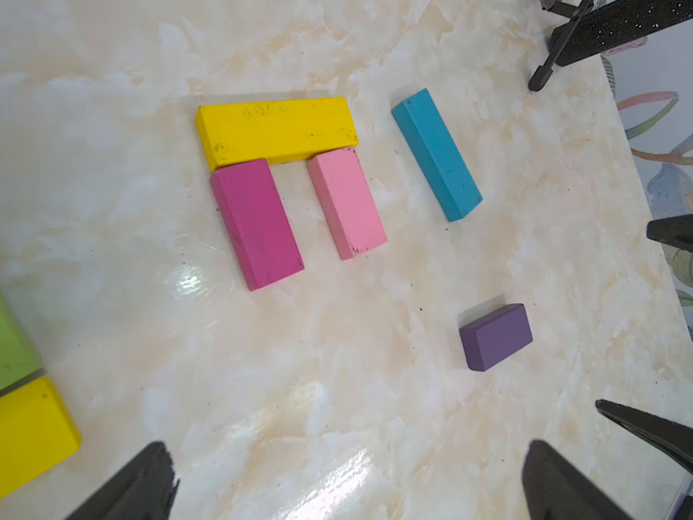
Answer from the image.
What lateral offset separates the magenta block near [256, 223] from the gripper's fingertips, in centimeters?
Looks like 4.8 centimeters left.

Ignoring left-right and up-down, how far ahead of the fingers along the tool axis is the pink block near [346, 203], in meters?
Around 0.148 meters to go.

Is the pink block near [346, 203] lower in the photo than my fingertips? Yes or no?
No.

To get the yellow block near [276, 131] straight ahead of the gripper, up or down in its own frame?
Move up.

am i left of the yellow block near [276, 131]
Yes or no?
No.

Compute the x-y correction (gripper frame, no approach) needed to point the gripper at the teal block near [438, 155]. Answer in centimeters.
You'd move 6.3 centimeters right and 2.3 centimeters up.

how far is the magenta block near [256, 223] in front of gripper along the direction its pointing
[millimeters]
Around 116 millimeters to go.

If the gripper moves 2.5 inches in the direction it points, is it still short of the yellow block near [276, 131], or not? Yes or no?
Yes.

